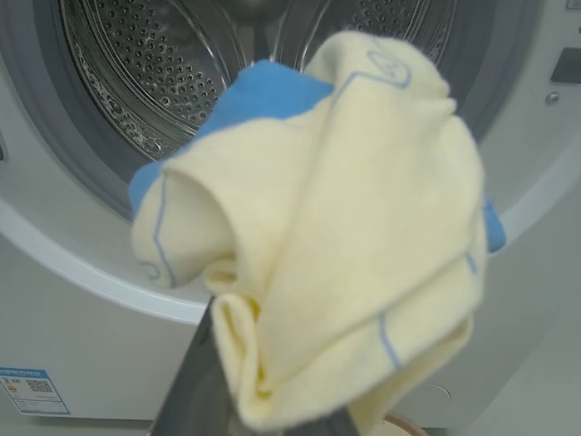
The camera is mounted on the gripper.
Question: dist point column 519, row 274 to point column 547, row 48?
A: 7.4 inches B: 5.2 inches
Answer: A

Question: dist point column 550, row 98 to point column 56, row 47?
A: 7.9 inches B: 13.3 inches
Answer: B

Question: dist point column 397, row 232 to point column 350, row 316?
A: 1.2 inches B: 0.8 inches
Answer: B

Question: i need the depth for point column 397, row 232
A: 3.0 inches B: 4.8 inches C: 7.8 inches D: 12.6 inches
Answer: A

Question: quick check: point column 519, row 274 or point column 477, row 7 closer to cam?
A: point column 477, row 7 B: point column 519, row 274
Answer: A

